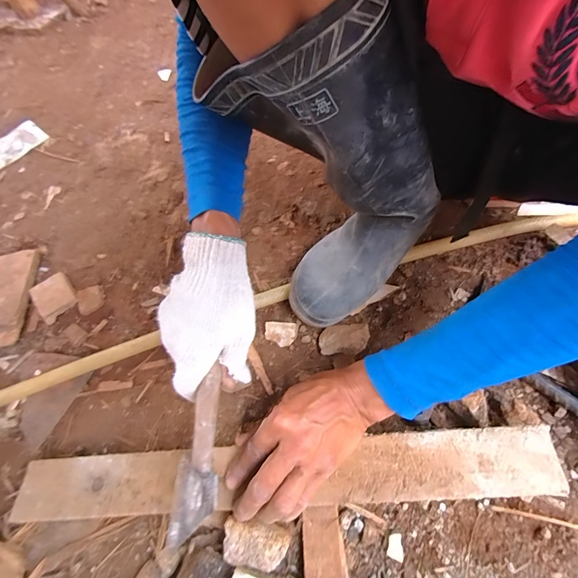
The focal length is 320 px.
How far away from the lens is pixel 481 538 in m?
0.304

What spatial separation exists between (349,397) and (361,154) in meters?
0.215

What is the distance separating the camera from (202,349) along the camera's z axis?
28.5 cm

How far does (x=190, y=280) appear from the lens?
0.304m

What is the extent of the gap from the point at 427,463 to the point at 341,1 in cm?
35.5

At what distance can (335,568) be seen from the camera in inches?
11.32

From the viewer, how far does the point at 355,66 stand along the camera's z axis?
191 millimetres

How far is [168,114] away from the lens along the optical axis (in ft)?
2.181

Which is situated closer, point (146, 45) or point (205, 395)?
point (205, 395)

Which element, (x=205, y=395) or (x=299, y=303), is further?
(x=299, y=303)

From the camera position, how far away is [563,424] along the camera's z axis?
1.153 feet

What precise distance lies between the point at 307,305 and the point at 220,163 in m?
0.185

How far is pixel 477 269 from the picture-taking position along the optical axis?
0.453 meters

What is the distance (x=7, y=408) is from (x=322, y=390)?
0.405 meters

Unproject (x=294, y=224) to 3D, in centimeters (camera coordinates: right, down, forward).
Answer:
(0.8, -10.4, 51.3)

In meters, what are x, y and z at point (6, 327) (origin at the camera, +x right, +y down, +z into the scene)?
(-0.399, 0.054, 0.449)

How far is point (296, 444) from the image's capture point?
26.6cm

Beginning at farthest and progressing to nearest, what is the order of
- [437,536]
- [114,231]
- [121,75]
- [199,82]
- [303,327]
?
1. [121,75]
2. [114,231]
3. [303,327]
4. [437,536]
5. [199,82]

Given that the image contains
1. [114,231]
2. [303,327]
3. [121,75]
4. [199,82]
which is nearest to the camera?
[199,82]

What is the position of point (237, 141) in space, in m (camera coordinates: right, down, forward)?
(-0.055, -0.156, 0.338)

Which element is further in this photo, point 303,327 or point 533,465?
point 303,327

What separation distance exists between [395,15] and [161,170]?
0.504 metres

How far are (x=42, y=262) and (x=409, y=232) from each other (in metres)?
0.560
